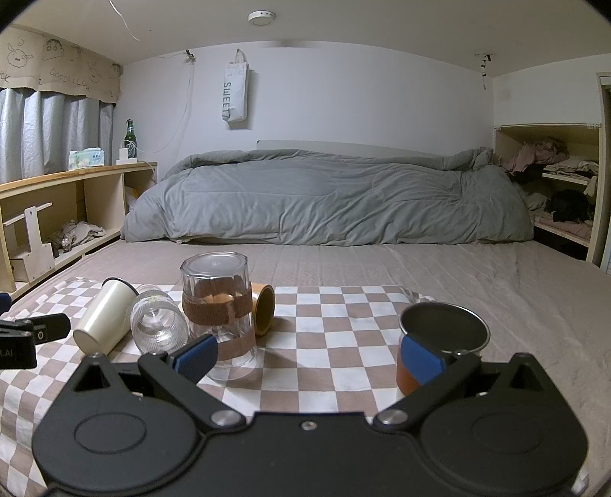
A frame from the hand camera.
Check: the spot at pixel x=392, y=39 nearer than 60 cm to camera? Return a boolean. false
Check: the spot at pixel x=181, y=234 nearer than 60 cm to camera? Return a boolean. false
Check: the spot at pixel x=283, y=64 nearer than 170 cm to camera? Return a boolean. true
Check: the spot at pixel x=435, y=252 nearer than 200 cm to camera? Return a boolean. true
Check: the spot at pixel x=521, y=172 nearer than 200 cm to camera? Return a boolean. true
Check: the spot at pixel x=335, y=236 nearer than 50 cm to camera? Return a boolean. false
